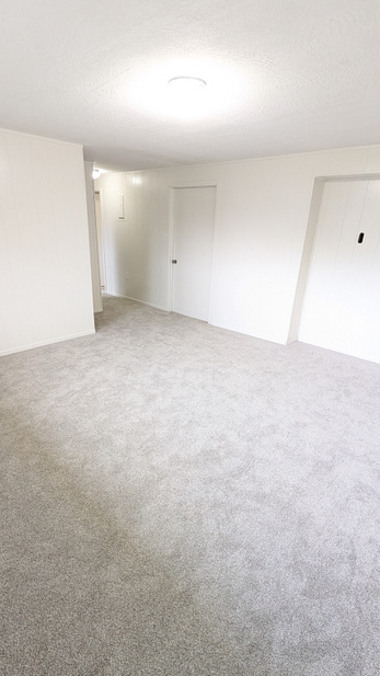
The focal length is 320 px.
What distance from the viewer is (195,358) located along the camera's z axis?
3.70 meters

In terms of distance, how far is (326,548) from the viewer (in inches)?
61.7

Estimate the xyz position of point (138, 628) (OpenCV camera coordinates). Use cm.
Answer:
(-20, 111, 120)

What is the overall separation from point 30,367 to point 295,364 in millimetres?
2888

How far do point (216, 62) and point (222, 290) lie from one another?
315cm

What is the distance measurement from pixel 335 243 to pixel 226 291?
1.53 metres

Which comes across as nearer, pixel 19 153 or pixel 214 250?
pixel 19 153

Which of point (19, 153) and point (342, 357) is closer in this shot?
point (19, 153)

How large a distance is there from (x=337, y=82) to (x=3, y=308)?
349 centimetres

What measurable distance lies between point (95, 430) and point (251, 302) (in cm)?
282

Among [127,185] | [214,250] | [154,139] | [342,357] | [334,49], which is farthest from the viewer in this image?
[127,185]

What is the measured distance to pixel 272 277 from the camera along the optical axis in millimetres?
4126

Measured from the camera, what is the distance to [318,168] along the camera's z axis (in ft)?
11.4

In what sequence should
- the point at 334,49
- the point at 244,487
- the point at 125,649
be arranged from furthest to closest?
the point at 244,487 > the point at 334,49 > the point at 125,649

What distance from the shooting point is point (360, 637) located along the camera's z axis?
1.21 metres

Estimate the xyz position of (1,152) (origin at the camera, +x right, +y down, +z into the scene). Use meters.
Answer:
(-1.83, -1.79, 3.13)

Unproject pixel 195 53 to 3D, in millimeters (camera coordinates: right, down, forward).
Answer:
(26, -1371, 1575)

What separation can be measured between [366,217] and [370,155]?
0.62 meters

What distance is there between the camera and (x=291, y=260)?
12.8ft

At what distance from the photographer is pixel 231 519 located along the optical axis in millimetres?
1695

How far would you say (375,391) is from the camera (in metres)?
3.12

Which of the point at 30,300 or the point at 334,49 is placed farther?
the point at 30,300

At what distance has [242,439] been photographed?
235 centimetres
